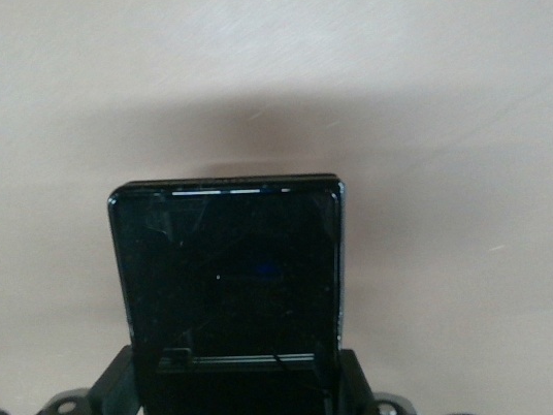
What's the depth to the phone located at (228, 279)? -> 12.4 cm
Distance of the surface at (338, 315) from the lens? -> 12.8 cm
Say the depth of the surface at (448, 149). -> 18.4 cm
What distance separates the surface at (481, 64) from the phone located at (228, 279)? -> 14.2 cm
